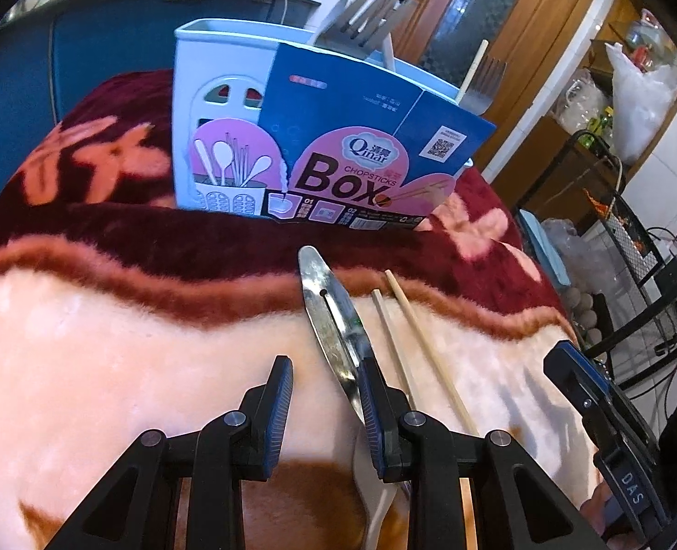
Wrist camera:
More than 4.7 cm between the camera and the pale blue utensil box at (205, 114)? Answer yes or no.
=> Yes.
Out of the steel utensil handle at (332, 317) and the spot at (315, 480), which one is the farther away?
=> The steel utensil handle at (332, 317).
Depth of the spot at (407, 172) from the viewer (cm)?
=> 15.2 cm.
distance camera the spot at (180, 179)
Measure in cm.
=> 14.5 cm.
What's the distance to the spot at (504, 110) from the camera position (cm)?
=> 105.5 cm.
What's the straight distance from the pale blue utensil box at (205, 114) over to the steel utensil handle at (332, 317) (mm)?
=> 118 mm.
